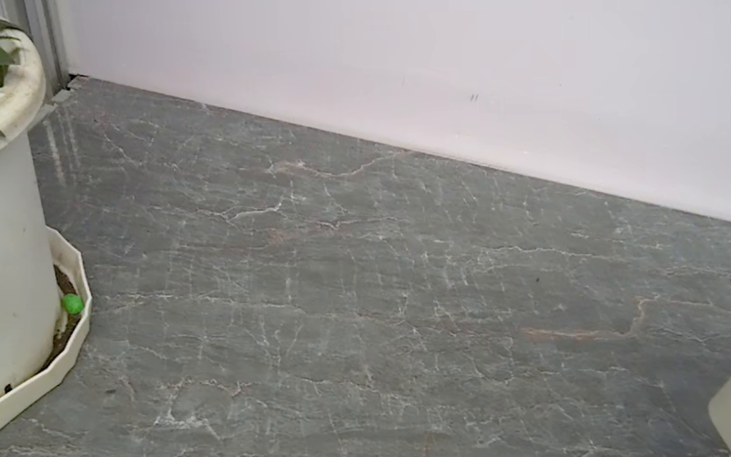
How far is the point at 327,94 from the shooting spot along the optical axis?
577 millimetres

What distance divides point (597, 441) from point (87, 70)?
21.60 inches

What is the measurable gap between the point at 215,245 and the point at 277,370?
0.115 m

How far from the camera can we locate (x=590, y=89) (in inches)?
21.44

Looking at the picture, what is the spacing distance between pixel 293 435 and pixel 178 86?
0.394m

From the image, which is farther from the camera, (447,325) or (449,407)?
(447,325)

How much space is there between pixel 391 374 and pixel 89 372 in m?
0.172

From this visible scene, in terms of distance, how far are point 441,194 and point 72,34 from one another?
0.377 m

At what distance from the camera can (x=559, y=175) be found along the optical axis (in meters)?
0.580

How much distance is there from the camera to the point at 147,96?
0.556 metres

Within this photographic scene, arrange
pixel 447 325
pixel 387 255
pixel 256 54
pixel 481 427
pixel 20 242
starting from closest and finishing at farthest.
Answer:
pixel 20 242 → pixel 481 427 → pixel 447 325 → pixel 387 255 → pixel 256 54

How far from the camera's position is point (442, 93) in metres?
0.563

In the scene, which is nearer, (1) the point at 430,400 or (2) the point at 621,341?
(1) the point at 430,400

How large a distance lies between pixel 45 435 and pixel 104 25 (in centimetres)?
40.8

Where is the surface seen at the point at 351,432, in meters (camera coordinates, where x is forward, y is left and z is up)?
(0.309, 0.008, -0.104)

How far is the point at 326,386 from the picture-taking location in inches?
13.04

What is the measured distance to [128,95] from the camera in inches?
21.72

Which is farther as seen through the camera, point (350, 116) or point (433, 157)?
point (350, 116)

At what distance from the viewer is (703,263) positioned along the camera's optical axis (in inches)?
19.11

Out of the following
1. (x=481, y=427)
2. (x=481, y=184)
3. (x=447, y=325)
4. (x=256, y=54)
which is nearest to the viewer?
(x=481, y=427)

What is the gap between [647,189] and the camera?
0.575 meters

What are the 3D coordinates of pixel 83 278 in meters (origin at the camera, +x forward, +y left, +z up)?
(0.342, 0.165, -0.028)

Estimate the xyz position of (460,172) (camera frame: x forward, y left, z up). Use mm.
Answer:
(537, -83, 42)
